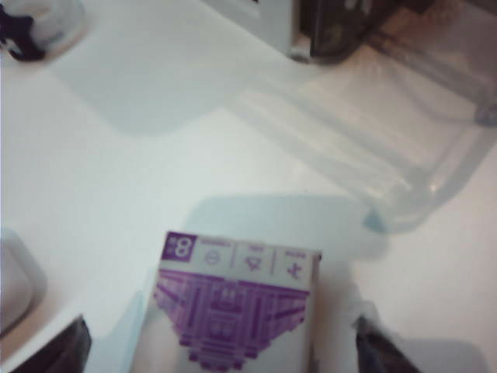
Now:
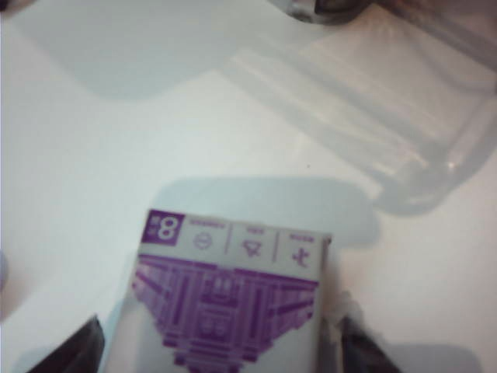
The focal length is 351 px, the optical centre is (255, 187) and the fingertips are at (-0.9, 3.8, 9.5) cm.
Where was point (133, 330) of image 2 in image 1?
[155, 332]
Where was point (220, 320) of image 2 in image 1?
[226, 323]
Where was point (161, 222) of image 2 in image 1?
[178, 242]
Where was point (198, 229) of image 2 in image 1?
[208, 248]
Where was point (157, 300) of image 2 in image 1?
[174, 307]
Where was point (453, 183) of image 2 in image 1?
[435, 204]
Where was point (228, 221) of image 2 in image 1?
[234, 240]
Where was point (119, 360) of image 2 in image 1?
[143, 358]
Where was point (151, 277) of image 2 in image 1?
[170, 288]
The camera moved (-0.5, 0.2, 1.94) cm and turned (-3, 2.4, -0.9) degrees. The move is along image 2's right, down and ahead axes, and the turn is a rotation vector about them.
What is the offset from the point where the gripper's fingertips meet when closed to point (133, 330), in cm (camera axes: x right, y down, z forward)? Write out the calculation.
Match in image 1: (155, 332)
Lens distortion: small
With the camera's turn undone = (155, 332) rotated by (3, -2.4, 0.9) degrees = (139, 311)
Disparity in y = 311 − 330 = -19 px
Pixels from centre = 311 − 187 = 124 px
Depth = (focal length × move down − pixels from centre × move ahead) ÷ disparity = (351 × 0.2 − 124 × 1.94) ÷ (-19) = (70.2 − 240.56) ÷ (-19) = -170.36 ÷ (-19) = 9.0 cm
Right of the camera = (x − centre x) × depth ÷ focal length = (133 − 255) × 9.0 ÷ 351 = -3.1 cm
Down from the camera = (y − centre y) × depth ÷ focal length = (330 − 187) × 9.0 ÷ 351 = 3.7 cm
From the fingertips = (right, down, depth) − fingertips = (-3.1, 3.7, 9.0) − (-0.9, 3.8, 9.5) = (-2.2, -0.1, -0.5) cm
Between the fingers? maybe
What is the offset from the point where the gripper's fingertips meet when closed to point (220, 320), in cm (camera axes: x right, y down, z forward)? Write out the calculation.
Match in image 1: (226, 323)
Lens distortion: small
With the camera's turn undone = (226, 323) rotated by (3, -2.4, 0.9) degrees = (210, 302)
Disparity in y = 302 − 320 = -18 px
Pixels from centre = 302 − 187 = 115 px
Depth = (focal length × move down − pixels from centre × move ahead) ÷ disparity = (351 × 0.2 − 115 × 1.94) ÷ (-18) = (70.2 − 223.1) ÷ (-18) = -152.9 ÷ (-18) = 8.5 cm
Right of the camera = (x − centre x) × depth ÷ focal length = (220 − 255) × 8.5 ÷ 351 = -0.8 cm
Down from the camera = (y − centre y) × depth ÷ focal length = (320 − 187) × 8.5 ÷ 351 = 3.2 cm
From the fingertips = (right, down, depth) − fingertips = (-0.8, 3.2, 8.5) − (-0.9, 3.8, 9.5) = (0.1, -0.6, -1.0) cm
Between the fingers? maybe
